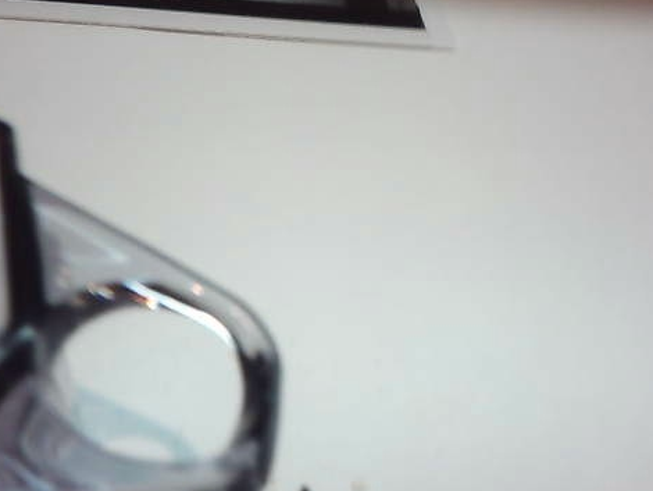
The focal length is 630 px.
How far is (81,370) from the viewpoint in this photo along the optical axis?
17.3 centimetres

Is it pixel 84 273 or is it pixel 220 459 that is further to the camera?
pixel 84 273

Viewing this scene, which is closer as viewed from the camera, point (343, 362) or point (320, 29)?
point (343, 362)

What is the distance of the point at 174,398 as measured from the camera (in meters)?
0.171

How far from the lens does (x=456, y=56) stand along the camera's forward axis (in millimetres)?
307

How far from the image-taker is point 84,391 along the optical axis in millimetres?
169

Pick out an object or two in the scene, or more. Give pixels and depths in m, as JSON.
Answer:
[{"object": "cup", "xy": [57, 468], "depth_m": 0.163}]

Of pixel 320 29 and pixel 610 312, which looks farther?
pixel 320 29

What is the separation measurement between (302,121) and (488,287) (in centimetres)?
10.1

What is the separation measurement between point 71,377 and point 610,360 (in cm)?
16.3

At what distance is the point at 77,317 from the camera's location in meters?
0.183

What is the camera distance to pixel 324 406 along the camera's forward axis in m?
0.176

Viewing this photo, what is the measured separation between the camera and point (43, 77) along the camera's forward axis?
0.819 feet

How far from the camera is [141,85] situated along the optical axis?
0.840 feet

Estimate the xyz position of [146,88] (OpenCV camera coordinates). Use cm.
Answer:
(-7.3, -6.4, 25.5)

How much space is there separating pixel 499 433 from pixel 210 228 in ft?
0.364

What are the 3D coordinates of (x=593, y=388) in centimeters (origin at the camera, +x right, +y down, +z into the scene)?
(8.1, 4.4, 19.5)

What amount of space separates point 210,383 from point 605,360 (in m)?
0.123
